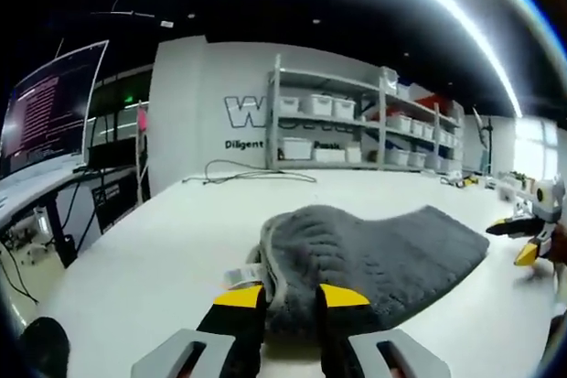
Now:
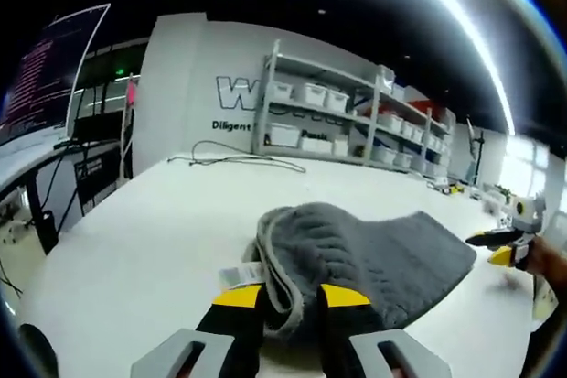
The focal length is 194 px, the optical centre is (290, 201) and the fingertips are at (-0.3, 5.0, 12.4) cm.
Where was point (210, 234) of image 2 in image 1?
[219, 243]
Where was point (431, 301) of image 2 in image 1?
[433, 291]
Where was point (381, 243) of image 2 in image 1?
[384, 239]
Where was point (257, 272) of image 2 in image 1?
[257, 272]
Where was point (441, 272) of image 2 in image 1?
[447, 261]
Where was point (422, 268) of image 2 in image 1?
[426, 260]
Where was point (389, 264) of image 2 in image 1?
[388, 258]
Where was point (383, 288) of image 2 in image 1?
[378, 280]
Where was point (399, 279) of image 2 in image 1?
[397, 271]
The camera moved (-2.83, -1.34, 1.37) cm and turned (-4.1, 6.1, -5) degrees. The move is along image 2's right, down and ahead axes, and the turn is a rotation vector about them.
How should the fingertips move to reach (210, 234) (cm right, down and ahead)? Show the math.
Match in image 1: (219, 243)
Lens distortion: small
Corrected for the turn = (219, 243) rotated by (4.1, -6.1, 5) degrees = (193, 223)
Parallax in x = 193 - 210 = -17 px
Pixels from centre = 193 - 290 = -97 px
Depth = (focal length * move right - pixels from centre * move ahead) / parallax = (194 * (-2.83) - (-97) * 1.37) / (-17) = (-549.02 - (-132.89)) / (-17) = -416.13 / (-17) = 24.5 cm
Right of the camera ≈ -10.7 cm
Down from the camera ≈ 4.5 cm
Offset = (right, down, depth) - fingertips = (-10.7, 4.5, 24.5) - (-0.3, 5.0, 12.4) = (-10.4, -0.5, 12.1) cm
Is that point where the fingertips would close? no
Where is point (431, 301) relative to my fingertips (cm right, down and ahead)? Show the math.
Match in image 1: (433, 291)
Lens distortion: too large to triangulate
Depth ≈ 13.9 cm
Right of the camera ≈ 14.4 cm
Down from the camera ≈ 10.2 cm
Offset = (right, down, depth) - fingertips = (14.4, 10.2, 13.9) - (-0.3, 5.0, 12.4) = (14.7, 5.2, 1.5) cm
Is that point where the fingertips would close? no
